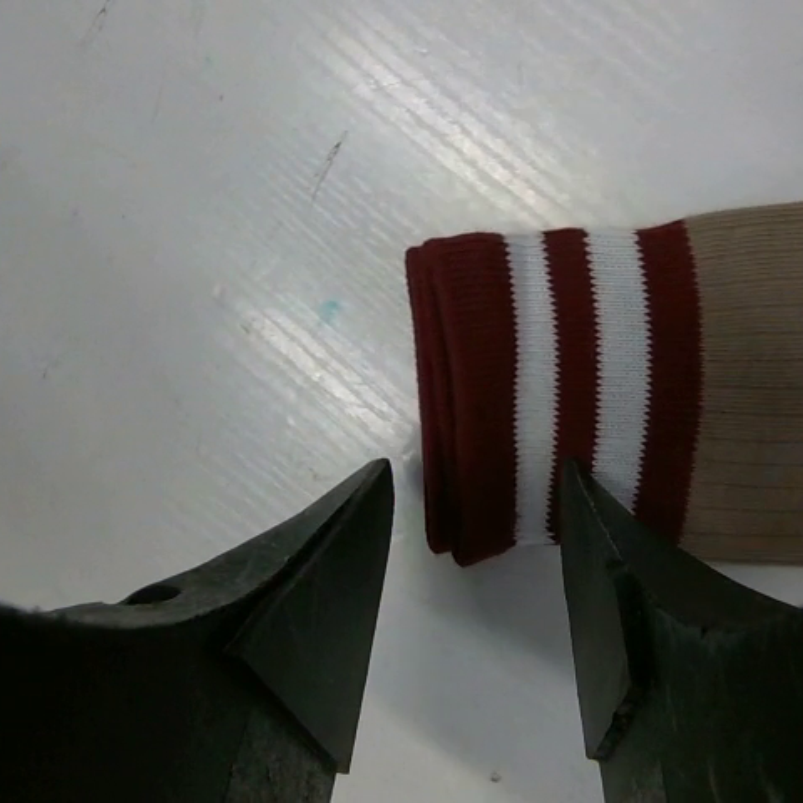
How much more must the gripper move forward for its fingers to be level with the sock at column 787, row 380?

0.9cm.

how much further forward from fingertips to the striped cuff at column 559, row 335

1.7cm.

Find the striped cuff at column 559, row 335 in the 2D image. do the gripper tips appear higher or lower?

Lower.

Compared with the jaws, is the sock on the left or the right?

Right.

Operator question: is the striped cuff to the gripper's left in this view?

No.

